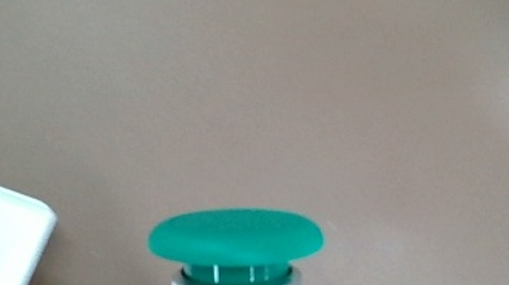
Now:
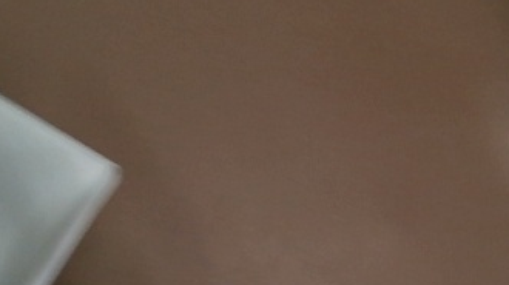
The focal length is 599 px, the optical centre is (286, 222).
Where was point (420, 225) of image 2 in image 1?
[429, 214]
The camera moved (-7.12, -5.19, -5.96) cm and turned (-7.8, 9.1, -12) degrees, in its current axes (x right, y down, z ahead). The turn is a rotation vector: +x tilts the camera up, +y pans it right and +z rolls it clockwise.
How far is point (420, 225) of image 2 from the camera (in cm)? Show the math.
Same point in image 1: (429, 214)
Lens distortion: small
With the camera's turn undone = (429, 214) rotated by (7.8, -9.1, 12) degrees = (340, 153)
Shift in x = 340 - 420 = -80 px
Pixels from centre = 340 - 286 = 54 px
Depth = (focal length * move right - pixels from centre * move ahead) / shift = (599 * (-7.12) - 54 * (-5.96)) / (-80) = (-4264.88 - (-321.84)) / (-80) = -3943.04 / (-80) = 49.3 cm
